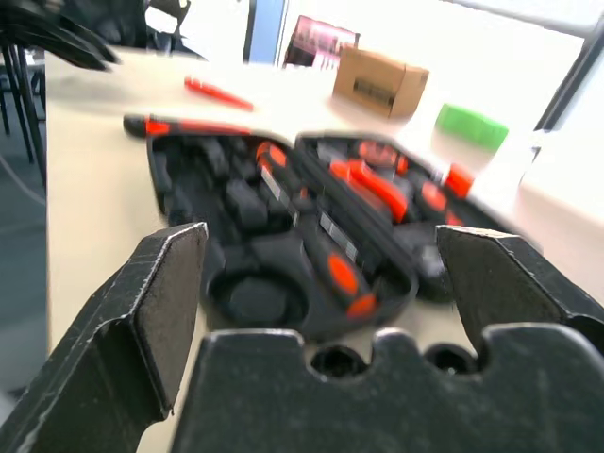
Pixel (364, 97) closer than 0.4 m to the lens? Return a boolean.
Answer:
false
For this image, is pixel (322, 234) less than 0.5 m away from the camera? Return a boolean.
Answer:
true
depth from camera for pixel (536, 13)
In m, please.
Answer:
0.725 m
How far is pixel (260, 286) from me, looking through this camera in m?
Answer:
0.232 m
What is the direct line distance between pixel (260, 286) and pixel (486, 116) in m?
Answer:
0.602 m
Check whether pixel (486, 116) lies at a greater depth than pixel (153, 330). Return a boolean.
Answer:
true
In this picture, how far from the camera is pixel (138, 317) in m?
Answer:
0.059 m
